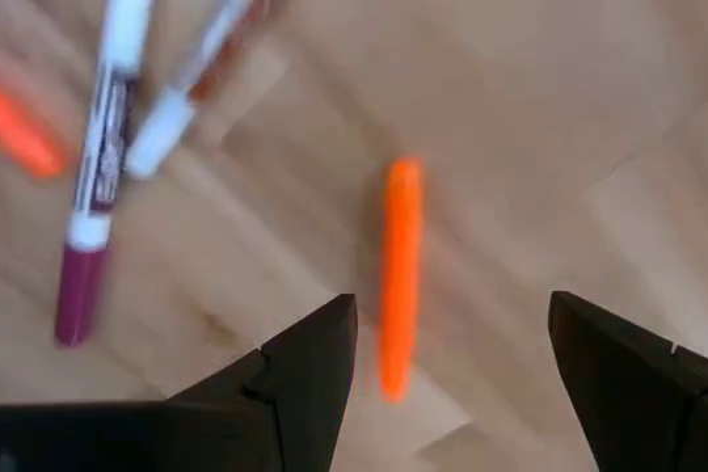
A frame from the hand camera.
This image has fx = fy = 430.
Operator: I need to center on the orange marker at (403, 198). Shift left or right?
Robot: For the orange marker at (403, 198), it's left.
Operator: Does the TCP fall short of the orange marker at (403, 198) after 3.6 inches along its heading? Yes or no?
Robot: no
